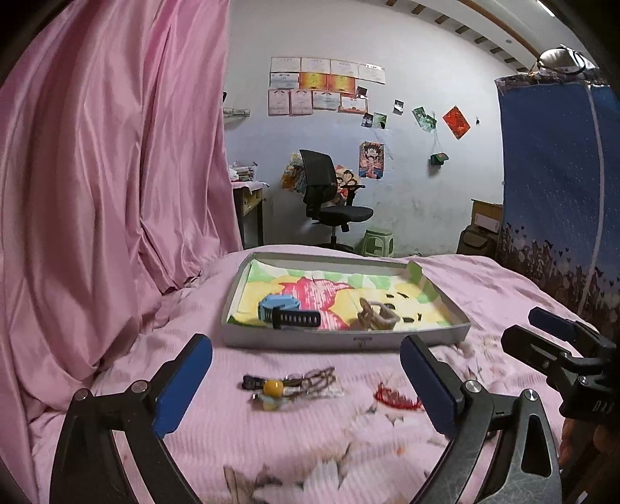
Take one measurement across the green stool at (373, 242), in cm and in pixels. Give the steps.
Actual size: about 28.9 cm
Opposite edges: (362, 242), (393, 242)
Size in the image = 393 - 362 = 31 px
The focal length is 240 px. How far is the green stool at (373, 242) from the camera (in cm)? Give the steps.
Depth = focal length * actual size / size in the image = 240 * 28.9 / 31 = 223.7 cm
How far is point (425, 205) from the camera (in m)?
2.27
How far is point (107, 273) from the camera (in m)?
0.28
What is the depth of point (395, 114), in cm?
191.4
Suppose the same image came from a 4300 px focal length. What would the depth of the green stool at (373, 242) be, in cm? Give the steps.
Depth = focal length * actual size / size in the image = 4300 * 28.9 / 31 = 4008.7 cm
